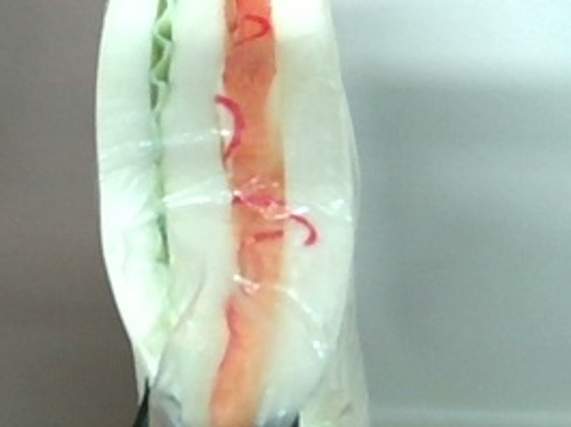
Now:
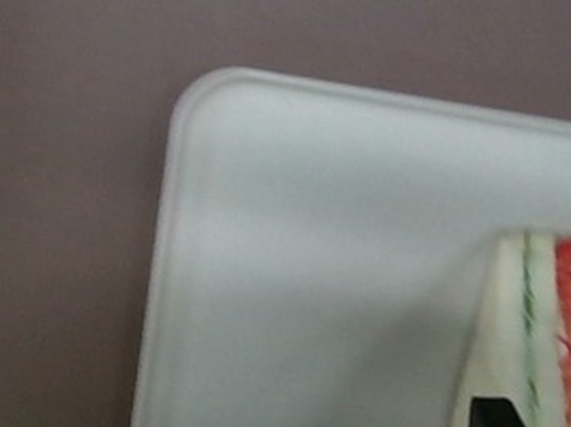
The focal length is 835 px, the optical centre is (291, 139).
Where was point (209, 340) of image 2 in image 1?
hidden
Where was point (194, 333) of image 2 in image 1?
hidden
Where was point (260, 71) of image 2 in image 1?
out of view
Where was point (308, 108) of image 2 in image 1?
out of view
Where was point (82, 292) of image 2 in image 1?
hidden
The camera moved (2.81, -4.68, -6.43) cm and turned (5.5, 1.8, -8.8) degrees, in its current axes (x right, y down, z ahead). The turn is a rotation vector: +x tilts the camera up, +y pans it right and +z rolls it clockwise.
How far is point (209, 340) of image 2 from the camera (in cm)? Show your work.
In image 1: hidden, so can't triangulate
Depth by eye ≈ 43.2 cm
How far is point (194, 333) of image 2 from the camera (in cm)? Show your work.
In image 1: hidden, so can't triangulate
Depth by eye ≈ 43.2 cm
